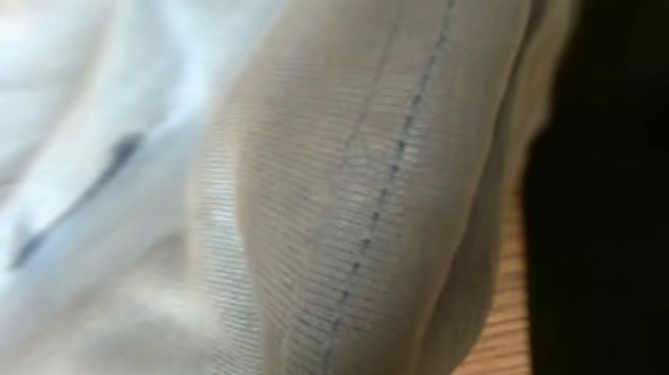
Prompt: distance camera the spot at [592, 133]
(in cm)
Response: About 19 centimeters.

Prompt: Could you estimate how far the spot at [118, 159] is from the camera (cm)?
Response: Estimated at 22 centimeters.

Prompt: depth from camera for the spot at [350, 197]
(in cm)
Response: Depth: 9 centimeters.

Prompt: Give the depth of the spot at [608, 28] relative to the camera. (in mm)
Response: 184 millimeters or so.

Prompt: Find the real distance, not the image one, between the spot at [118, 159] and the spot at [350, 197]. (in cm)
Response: The distance is about 15 centimeters.

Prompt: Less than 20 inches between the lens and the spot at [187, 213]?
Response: yes

